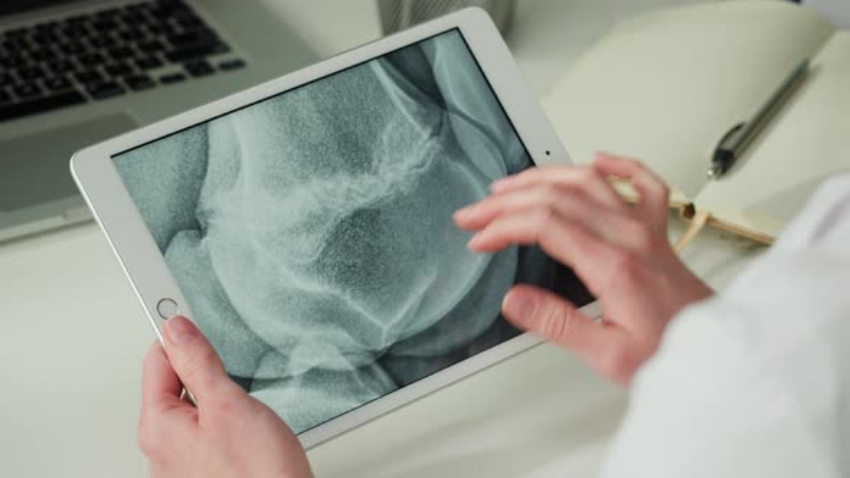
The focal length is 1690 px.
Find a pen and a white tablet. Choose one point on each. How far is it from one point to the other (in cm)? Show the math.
Pen: pixel (754, 124), depth: about 108.3 cm
White tablet: pixel (334, 221), depth: about 92.9 cm
Difference across the image: about 26.8 cm
Depth difference = 108.3 - 92.9 = 15.4 cm
Straight-line distance = sqrt(difference across the image^2 + depth difference^2) = sqrt(26.8^2 + 15.4^2) = 30.9 cm
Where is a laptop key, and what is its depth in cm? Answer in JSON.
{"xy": [196, 52], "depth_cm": 117.0}
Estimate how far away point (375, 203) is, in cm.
93.7
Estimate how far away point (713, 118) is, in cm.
110.2
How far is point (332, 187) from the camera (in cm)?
93.4
